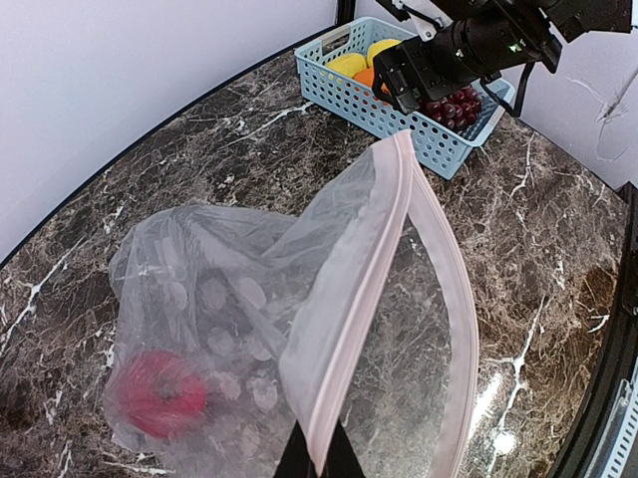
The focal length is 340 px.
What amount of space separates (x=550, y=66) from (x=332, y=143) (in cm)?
31.3

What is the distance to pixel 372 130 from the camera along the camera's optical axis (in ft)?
1.54

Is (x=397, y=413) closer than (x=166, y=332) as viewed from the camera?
Yes

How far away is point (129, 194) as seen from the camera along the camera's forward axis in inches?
16.52

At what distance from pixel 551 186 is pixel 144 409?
0.63m

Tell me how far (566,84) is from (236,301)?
2.189 ft

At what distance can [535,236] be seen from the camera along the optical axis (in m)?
0.40

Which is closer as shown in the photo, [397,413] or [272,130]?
[397,413]

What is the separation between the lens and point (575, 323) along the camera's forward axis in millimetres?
339

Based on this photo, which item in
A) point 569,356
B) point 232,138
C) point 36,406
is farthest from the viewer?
point 232,138

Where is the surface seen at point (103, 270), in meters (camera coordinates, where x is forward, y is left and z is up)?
(0.365, 0.253, -0.037)

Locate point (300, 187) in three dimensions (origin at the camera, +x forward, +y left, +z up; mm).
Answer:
(428, 13, 66)

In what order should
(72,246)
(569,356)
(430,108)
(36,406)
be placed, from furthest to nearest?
(430,108) > (72,246) > (569,356) > (36,406)

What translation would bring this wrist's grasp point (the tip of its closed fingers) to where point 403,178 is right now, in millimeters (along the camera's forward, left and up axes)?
(25, -30, 76)

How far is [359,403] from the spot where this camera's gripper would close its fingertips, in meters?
0.24

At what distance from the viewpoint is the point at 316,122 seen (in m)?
0.49

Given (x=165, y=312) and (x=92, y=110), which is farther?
(x=92, y=110)

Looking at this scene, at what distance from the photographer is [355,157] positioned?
456 millimetres

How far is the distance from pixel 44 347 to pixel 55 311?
4.8 centimetres

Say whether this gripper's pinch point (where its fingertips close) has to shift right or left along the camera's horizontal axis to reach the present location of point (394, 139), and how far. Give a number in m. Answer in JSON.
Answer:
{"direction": "right", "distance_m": 0.030}

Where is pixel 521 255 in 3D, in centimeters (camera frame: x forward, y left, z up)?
(38.7, -27.5, -2.0)

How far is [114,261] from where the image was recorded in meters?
0.37

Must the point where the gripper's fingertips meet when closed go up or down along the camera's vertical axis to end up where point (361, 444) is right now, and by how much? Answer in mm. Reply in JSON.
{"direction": "down", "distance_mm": 142}

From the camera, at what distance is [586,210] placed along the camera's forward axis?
0.43m

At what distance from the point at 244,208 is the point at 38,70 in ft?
1.09

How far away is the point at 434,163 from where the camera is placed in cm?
43.3

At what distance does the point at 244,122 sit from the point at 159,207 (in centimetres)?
18.2
